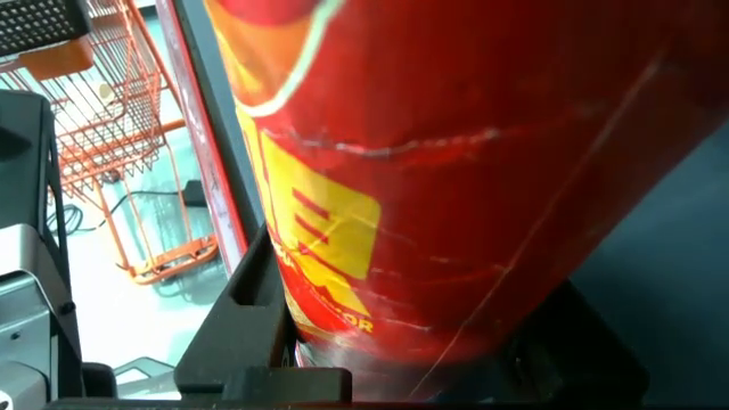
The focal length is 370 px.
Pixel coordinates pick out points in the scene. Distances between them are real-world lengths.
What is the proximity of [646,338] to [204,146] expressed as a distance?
0.915 ft

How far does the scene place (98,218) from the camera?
1.323 m

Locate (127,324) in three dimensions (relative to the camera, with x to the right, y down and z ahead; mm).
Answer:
(-730, 372, 1140)

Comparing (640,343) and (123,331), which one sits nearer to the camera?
(640,343)

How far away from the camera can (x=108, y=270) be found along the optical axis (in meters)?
1.238

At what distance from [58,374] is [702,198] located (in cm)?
46.4

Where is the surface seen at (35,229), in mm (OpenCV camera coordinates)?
(-296, 23, 333)

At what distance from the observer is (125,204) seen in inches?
53.03

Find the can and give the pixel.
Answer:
(457, 171)

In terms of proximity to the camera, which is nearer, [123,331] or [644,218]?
[644,218]

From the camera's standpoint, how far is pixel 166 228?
1285 millimetres

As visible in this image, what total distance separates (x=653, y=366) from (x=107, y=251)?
150.5cm

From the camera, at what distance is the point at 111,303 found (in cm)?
117.9

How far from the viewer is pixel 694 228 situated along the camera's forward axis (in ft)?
0.702

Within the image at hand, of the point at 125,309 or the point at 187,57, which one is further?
the point at 125,309

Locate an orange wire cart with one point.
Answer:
[125,148]

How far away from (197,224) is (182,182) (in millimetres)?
199

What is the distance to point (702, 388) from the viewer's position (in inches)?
6.69

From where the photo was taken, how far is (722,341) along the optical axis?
0.180 m
